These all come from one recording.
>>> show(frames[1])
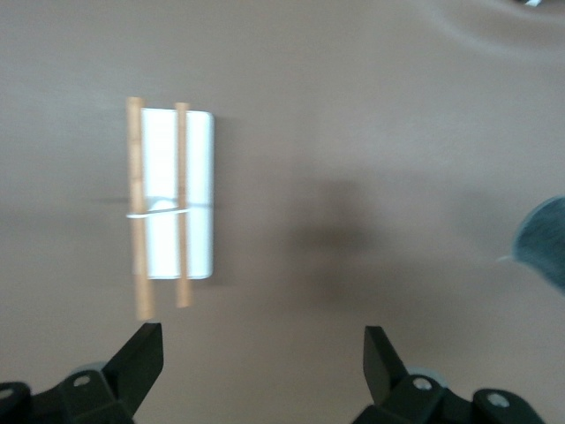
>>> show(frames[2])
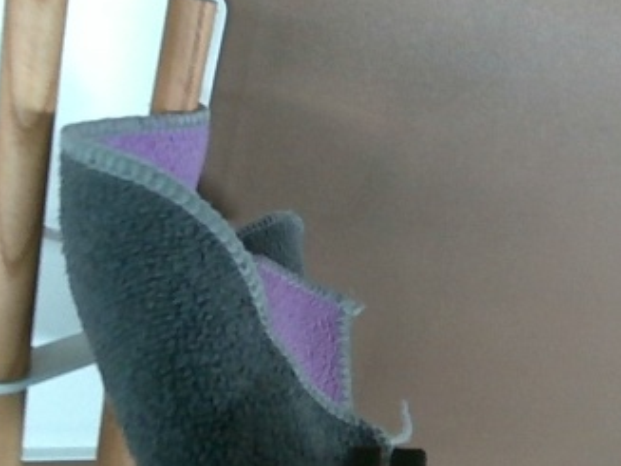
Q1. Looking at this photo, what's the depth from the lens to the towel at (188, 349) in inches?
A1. Depth: 6.2 inches.

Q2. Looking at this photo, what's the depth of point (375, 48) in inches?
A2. Somewhere near 14.3 inches.

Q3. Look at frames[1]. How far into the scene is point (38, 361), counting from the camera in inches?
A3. That's 19.8 inches.

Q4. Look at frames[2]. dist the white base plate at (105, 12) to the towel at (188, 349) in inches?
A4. I get 8.3 inches.

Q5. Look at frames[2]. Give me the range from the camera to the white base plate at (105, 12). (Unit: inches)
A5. Approximately 12.8 inches.

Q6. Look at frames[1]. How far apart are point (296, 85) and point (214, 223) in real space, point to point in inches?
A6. ~9.1 inches

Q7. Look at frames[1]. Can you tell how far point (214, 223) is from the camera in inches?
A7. Estimated at 19.9 inches.

